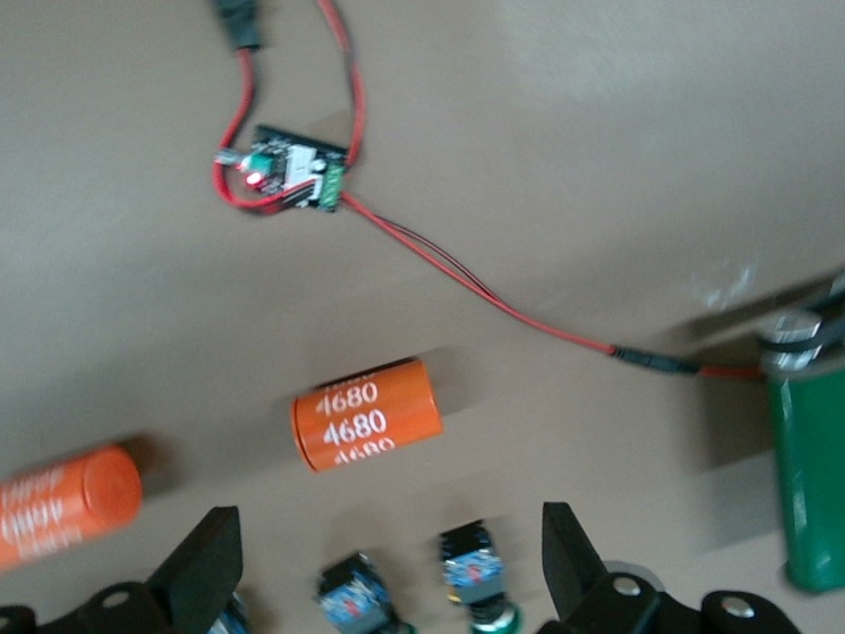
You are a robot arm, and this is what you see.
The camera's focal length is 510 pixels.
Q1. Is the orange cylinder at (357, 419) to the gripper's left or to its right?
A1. left

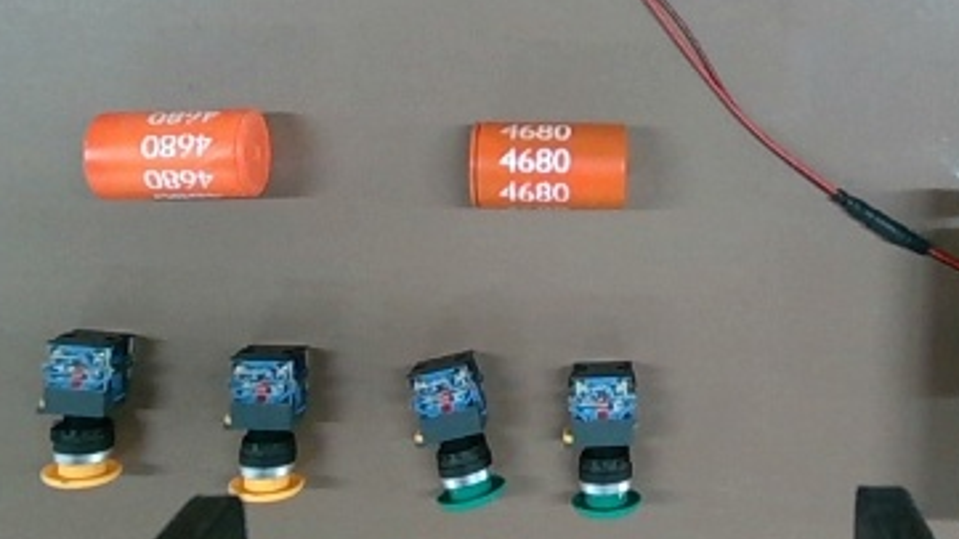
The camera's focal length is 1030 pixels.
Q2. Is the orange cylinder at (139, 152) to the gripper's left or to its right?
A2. left

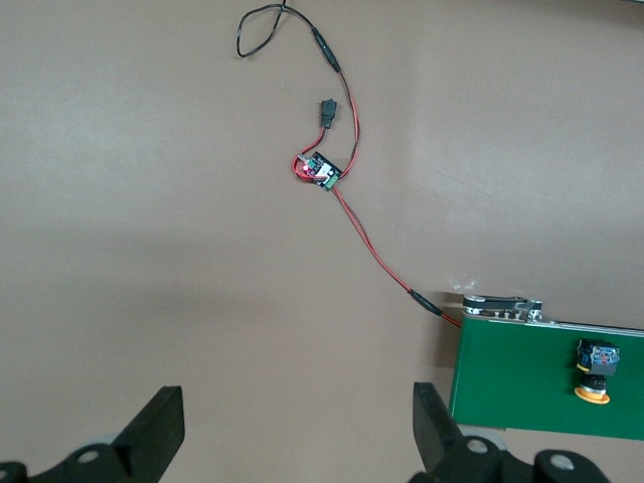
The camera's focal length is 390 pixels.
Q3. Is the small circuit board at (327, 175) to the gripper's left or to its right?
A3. right

